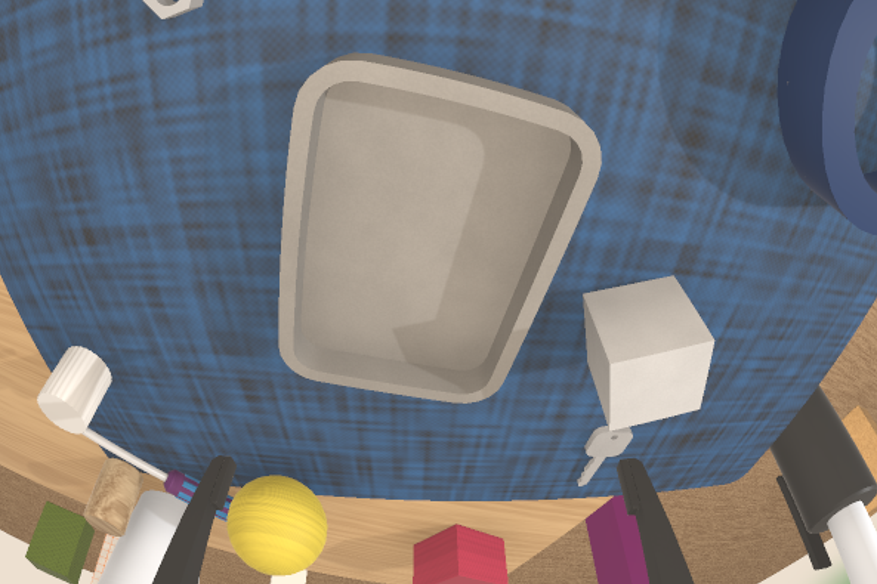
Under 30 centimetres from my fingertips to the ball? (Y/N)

Y.

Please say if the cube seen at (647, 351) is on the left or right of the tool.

Right.

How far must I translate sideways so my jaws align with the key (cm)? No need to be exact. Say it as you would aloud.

Right: eight centimetres.

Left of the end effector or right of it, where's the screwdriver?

Left.

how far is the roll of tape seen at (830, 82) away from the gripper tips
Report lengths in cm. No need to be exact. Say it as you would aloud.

Sixteen centimetres.

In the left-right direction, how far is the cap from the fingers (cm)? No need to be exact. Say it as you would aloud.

Left: seventeen centimetres.

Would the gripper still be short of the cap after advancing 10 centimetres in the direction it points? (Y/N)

N.

